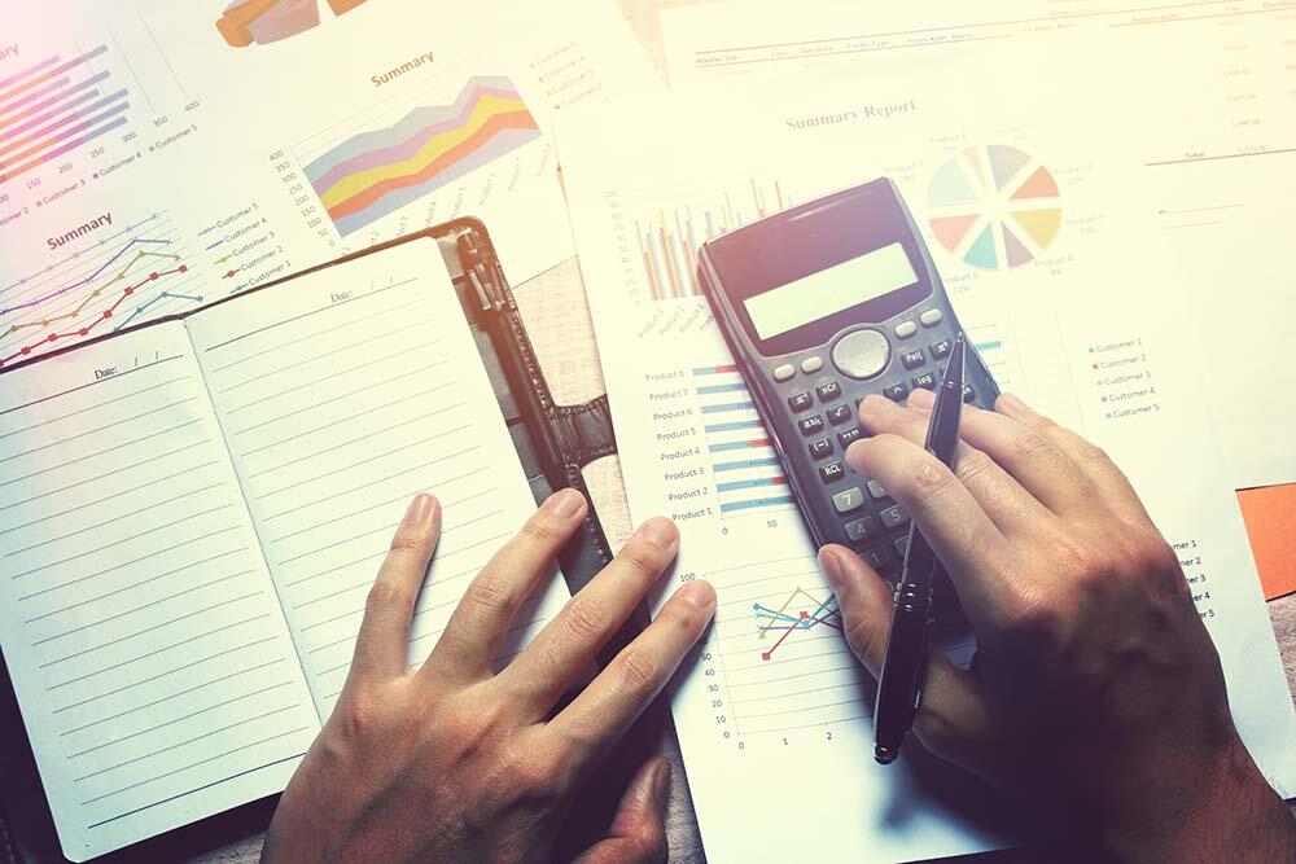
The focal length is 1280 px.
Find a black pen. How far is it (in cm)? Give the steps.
Position in the image: (916, 588)
Edge pixels: (885, 763), (959, 336)
Span in the image = sqrt((959 - 885)**2 + (763 - 336)**2) = 433 px
True span ~ 13.5 cm
Depth = focal length * true span / span in the image = 1280 * 13.5 / 433 = 39.9 cm
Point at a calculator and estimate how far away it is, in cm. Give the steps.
Position in the image: (835, 345)
Edge pixels: (819, 201), (874, 566)
Span in the image = sqrt((874 - 819)**2 + (566 - 201)**2) = 369 px
True span ~ 12.5 cm
Depth = focal length * true span / span in the image = 1280 * 12.5 / 369 = 43.4 cm
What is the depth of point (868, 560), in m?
0.420
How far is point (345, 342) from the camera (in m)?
0.443
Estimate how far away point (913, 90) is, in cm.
46.3
